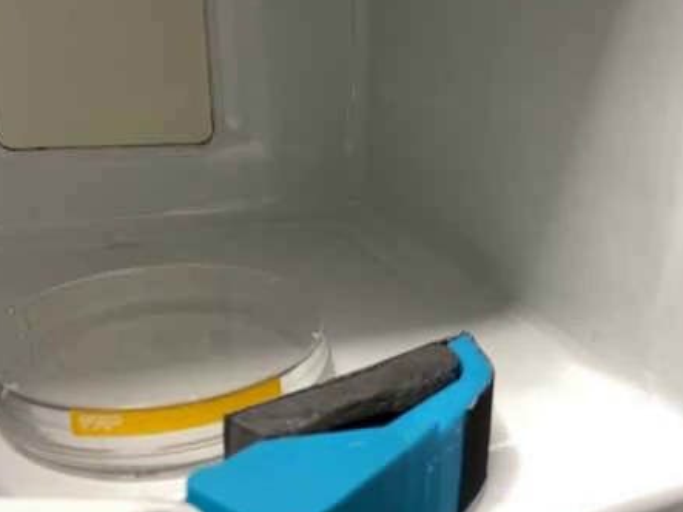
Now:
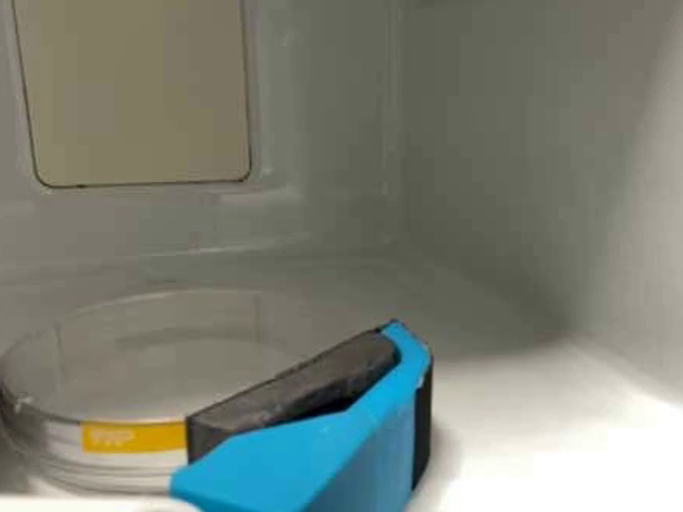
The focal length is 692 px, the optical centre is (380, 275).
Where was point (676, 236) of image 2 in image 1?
[612, 220]
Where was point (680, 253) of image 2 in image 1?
[615, 236]
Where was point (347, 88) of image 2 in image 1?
[309, 54]
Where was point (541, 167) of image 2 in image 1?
[494, 145]
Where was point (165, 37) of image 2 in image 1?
out of view
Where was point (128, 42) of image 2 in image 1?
[86, 3]
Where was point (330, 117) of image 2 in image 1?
[292, 83]
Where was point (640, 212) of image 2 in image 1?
[582, 195]
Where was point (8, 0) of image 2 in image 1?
out of view
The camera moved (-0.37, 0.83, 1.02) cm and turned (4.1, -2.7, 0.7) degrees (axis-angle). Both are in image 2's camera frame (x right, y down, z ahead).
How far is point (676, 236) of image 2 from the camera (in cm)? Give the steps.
Same point in image 1: (612, 220)
Lens distortion: small
Corrected for the turn = (612, 220) rotated by (-4.1, 2.7, -0.7) degrees = (648, 266)
Disparity in y = 266 - 236 = 30 px
Pixels from centre = 266 - 275 = -9 px
Depth = (focal length * move down - pixels from centre * move ahead) / disparity = (692 * 0.83 - (-9) * 1.02) / 30 = (574.36 - (-9.18)) / 30 = 583.54 / 30 = 19.5 cm
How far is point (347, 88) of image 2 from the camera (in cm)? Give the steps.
Same point in image 1: (309, 54)
Lens distortion: small
Corrected for the turn = (309, 54) rotated by (-4.1, 2.7, -0.7) degrees = (341, 109)
Disparity in y = 109 - 88 = 21 px
Pixels from centre = 109 - 275 = -166 px
Depth = (focal length * move down - pixels from centre * move ahead) / disparity = (692 * 0.83 - (-166) * 1.02) / 21 = (574.36 - (-169.32)) / 21 = 743.68 / 21 = 35.4 cm
